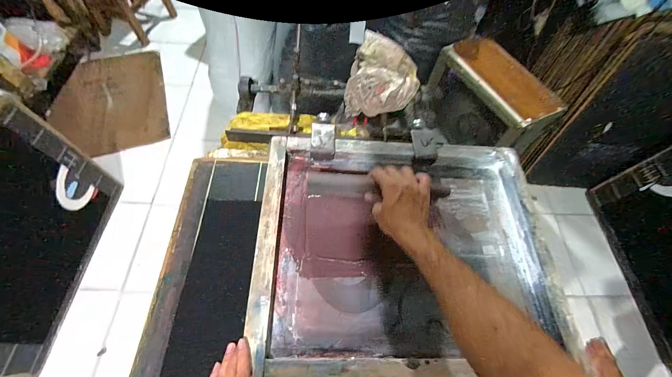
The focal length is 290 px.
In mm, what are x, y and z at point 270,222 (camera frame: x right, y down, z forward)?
(-125, 66, 558)

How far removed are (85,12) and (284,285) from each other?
2.27 m

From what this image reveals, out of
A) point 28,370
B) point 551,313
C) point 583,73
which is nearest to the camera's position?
point 551,313

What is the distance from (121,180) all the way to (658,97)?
2.47 m

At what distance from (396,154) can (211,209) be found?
1.368 ft

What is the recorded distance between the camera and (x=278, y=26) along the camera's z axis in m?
1.39

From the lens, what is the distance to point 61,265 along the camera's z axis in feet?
3.83

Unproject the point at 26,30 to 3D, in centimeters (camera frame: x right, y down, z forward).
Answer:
(-164.2, -83.6, 155.1)

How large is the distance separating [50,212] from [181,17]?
1.59 meters

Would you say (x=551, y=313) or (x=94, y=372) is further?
(x=94, y=372)

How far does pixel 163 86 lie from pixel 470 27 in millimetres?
1750

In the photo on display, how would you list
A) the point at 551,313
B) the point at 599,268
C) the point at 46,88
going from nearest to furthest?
the point at 551,313 → the point at 599,268 → the point at 46,88

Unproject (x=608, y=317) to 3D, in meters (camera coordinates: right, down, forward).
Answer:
(1.212, 0.575, 1.303)

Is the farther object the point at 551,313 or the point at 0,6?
the point at 0,6

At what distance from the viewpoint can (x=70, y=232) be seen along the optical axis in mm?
1204

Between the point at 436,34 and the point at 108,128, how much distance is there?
5.854 ft

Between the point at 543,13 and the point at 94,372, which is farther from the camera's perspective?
the point at 543,13

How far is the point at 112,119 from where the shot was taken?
169.2 centimetres

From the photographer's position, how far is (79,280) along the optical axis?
124.4 cm

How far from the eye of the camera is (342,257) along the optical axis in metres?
0.57

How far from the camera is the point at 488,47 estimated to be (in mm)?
1218

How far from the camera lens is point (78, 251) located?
1239mm

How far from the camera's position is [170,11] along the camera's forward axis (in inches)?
81.10
